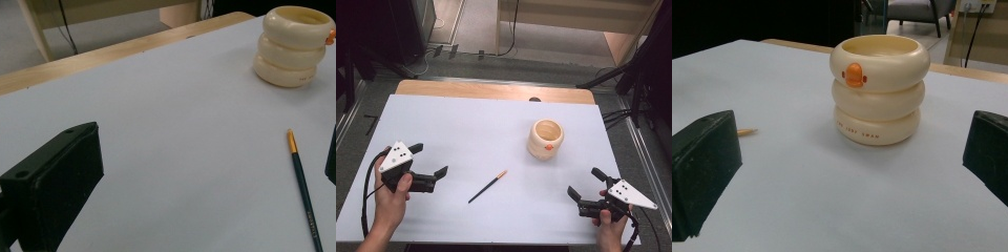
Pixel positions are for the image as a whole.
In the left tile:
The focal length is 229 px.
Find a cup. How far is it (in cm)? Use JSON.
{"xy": [294, 45], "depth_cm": 31.9}
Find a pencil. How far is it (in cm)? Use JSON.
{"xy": [301, 186], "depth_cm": 23.7}
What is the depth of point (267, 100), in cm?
34.4
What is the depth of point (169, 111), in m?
0.315
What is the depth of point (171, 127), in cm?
29.4
